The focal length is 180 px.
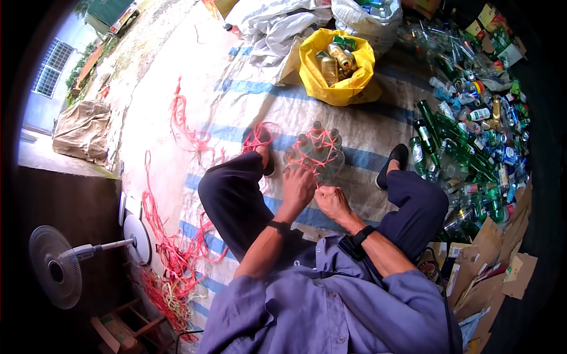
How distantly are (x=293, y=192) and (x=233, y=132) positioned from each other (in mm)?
602

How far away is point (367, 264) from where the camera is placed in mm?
414

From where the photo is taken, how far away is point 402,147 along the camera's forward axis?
0.781 meters

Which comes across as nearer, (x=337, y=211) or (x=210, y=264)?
(x=337, y=211)

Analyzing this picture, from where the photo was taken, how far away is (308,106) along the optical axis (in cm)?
87.2

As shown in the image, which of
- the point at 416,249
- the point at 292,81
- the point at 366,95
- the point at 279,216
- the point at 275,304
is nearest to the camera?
the point at 275,304

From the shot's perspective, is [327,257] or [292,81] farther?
[292,81]

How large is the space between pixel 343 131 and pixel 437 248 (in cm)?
73.1

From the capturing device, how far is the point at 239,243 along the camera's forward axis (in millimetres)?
420

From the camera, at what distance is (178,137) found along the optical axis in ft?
3.162

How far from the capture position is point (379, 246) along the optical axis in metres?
0.358

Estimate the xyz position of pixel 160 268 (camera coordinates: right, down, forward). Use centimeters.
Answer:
(-95.5, 64.7, 89.5)

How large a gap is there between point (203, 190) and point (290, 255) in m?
0.279

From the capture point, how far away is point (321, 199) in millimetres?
481

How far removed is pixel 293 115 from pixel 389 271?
0.781 metres

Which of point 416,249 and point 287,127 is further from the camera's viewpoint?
point 287,127

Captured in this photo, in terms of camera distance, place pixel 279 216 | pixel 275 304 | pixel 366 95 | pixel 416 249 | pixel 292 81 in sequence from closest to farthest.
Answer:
pixel 275 304
pixel 416 249
pixel 279 216
pixel 366 95
pixel 292 81

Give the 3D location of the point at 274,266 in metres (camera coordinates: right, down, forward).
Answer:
(-0.051, 0.212, 0.395)

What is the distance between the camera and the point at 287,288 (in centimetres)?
27.7

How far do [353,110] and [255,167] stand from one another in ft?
1.902

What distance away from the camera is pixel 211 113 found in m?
0.933

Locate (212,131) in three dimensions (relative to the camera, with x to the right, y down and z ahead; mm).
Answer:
(-464, -258, 919)

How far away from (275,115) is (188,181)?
24.08 inches
